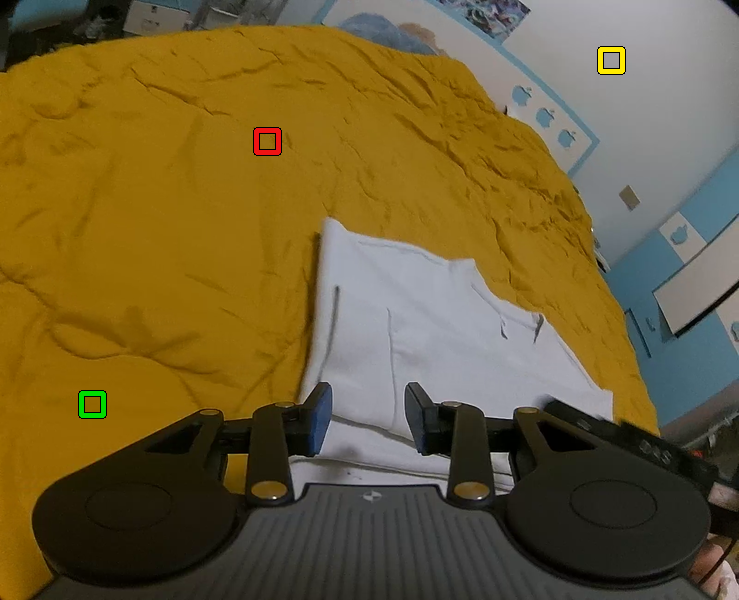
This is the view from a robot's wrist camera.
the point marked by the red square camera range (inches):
14.8
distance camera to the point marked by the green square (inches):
5.2
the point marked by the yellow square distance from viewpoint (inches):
43.9
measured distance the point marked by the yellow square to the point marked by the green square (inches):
86.6
